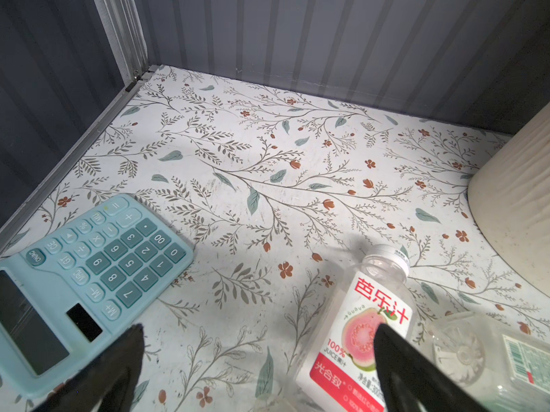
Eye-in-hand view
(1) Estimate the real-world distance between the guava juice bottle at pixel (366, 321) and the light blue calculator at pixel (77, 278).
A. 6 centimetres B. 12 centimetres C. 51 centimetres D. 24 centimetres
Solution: D. 24 centimetres
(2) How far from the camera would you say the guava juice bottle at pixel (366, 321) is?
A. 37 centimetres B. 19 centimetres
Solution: B. 19 centimetres
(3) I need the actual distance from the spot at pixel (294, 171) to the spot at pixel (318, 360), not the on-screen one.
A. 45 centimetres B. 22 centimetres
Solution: B. 22 centimetres
